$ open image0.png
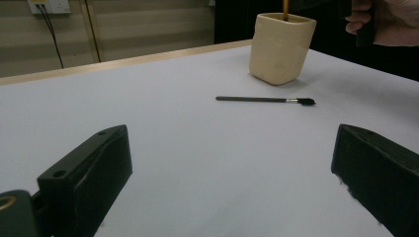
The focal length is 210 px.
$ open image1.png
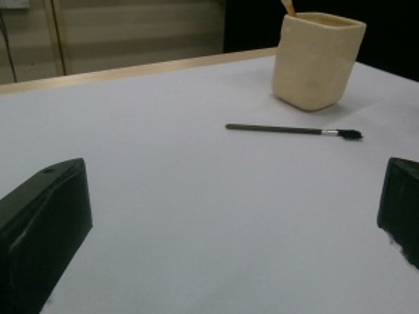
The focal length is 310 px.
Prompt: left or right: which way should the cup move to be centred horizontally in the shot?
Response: left

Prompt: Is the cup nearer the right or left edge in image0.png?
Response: right

